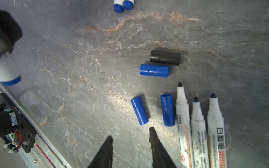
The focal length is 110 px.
Check: the surface at (x=168, y=96) nearer than 7cm to camera? Yes or no? Answer: No
Which is nearer to us in this shot, the black cap seen at (x=165, y=57) or the surface at (x=89, y=59)? Answer: The black cap seen at (x=165, y=57)
Looking at this photo, what's the depth of the surface at (x=208, y=165)? (in cm) Round it. Answer: 12cm
